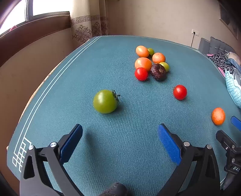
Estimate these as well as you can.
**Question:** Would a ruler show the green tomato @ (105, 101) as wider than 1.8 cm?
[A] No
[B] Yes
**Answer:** B

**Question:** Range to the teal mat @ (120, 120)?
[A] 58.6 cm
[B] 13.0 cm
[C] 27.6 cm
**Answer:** B

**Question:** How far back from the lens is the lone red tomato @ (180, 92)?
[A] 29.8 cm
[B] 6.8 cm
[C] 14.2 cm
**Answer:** C

